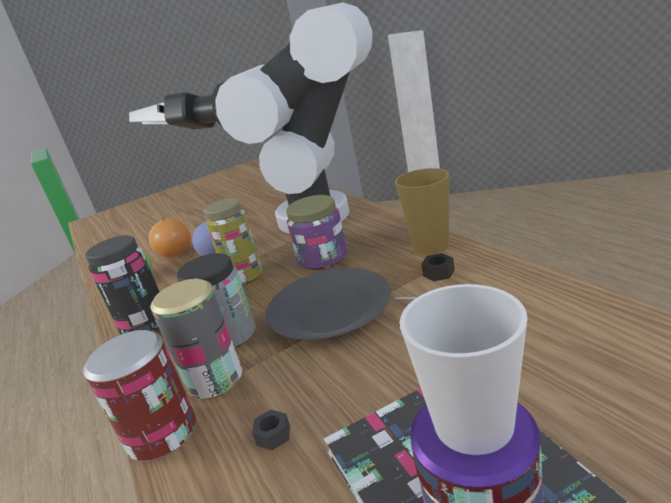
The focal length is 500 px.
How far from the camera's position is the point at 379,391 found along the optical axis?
0.513m

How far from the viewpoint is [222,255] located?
2.071ft

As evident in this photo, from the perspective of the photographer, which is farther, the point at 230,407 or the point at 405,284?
the point at 405,284

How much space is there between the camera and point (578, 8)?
7.952 feet

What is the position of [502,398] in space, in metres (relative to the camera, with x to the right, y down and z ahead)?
(0.098, 0.086, 0.293)

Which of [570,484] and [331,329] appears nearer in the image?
[570,484]

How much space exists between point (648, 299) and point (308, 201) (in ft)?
5.002

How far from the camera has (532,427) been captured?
12.89 inches

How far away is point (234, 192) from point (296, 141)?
0.448 m

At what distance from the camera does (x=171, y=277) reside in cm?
86.9

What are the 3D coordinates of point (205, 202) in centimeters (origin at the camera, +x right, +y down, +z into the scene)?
(-31.6, -12.0, 122.2)

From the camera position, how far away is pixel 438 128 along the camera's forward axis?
284.0cm

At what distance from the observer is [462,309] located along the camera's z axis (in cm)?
33.7

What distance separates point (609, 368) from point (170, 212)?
39.56 inches

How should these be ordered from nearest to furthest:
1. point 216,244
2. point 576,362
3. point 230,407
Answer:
point 576,362, point 230,407, point 216,244

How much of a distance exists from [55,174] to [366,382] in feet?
5.800

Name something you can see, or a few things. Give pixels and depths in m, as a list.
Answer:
- cup (426, 209): 0.709 m
- can (141, 394): 0.458 m
- nut (438, 267): 0.672 m

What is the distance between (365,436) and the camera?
441 millimetres
